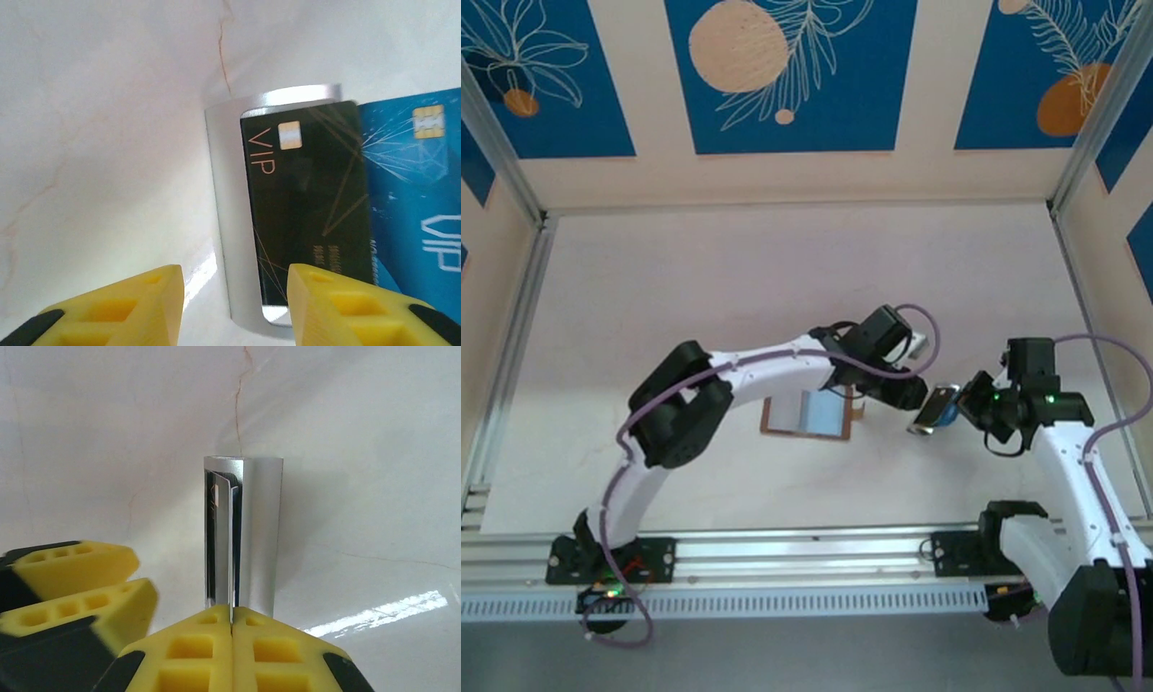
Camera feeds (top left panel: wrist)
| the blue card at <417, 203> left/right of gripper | right |
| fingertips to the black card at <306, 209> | 4.2 centimetres |
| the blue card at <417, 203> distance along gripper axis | 2.0 centimetres |
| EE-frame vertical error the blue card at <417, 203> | 1.7 centimetres up |
